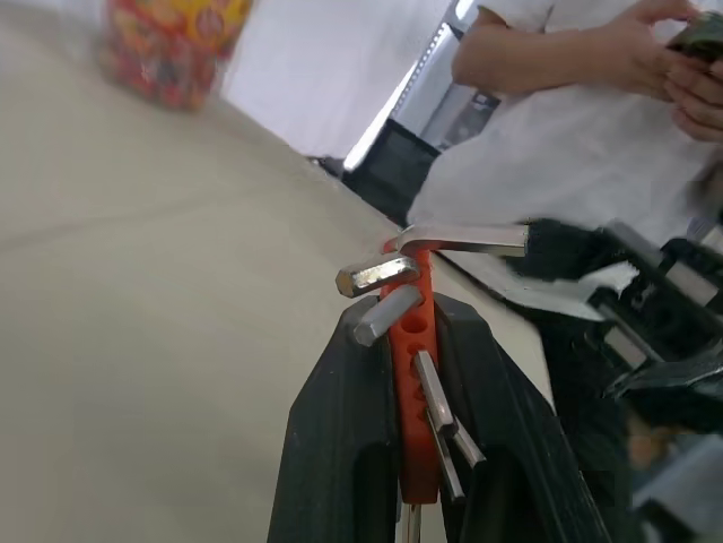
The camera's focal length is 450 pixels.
(1) what's the real distance pixel (242,19) to pixel (563,82)
Solution: Best guess: 432 mm.
(2) is pixel (463,333) further away than 150 mm from cam
True or false?
Solution: False
(3) Tell me if pixel (547,149) is farther away than pixel (623,18). True or false?
Solution: True
(4) How far is pixel (96,24) from where the picture was taken?
Solution: About 468 mm.
(5) Would you say pixel (661,259) is behind pixel (242,19), depth-wise, from the camera's view? True or false?
Solution: False
(6) Give me the depth of pixel (563,82).
Solution: It's 613 mm away.
